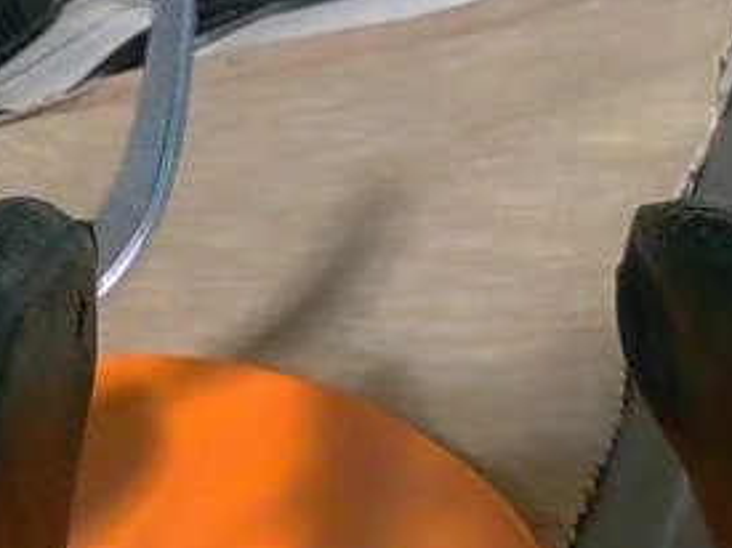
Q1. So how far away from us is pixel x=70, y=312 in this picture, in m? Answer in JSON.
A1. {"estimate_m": 0.090}

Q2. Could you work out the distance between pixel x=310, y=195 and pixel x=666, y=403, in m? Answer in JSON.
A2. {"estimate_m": 0.214}

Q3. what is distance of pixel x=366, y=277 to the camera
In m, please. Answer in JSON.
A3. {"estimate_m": 0.261}

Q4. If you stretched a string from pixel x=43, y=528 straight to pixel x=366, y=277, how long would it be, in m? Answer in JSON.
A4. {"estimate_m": 0.184}

